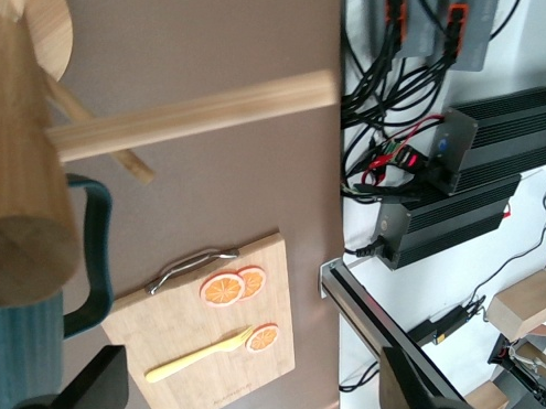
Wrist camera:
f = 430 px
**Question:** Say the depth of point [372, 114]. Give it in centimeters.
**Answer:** 50.3

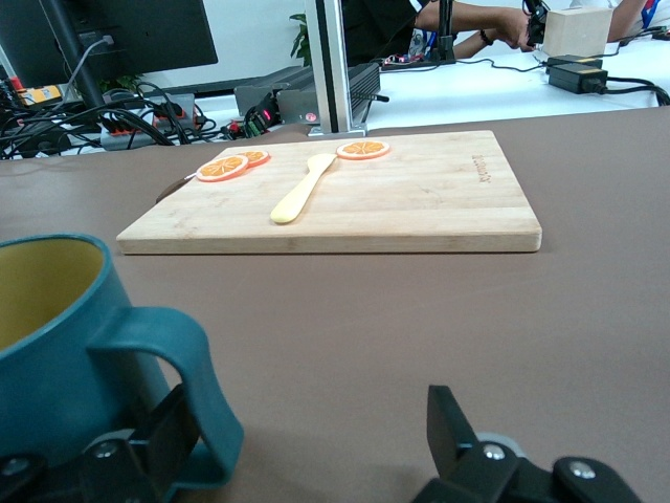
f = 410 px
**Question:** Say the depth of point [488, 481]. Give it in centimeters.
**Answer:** 9.6

